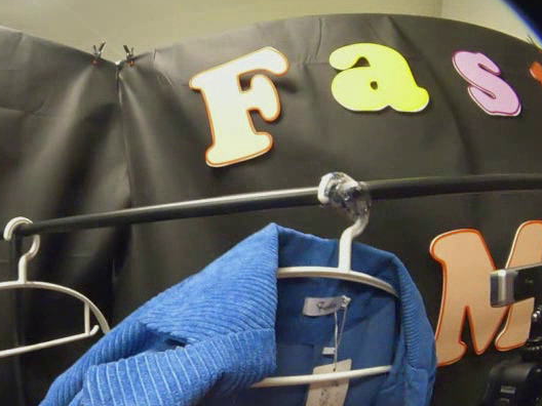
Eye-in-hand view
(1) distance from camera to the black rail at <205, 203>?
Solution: 0.293 m
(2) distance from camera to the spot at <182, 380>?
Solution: 0.092 m
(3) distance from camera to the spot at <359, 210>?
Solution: 0.283 m
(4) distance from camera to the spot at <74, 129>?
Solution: 0.706 m
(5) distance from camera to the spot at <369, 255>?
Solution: 0.279 m
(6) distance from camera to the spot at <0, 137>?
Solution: 0.490 m
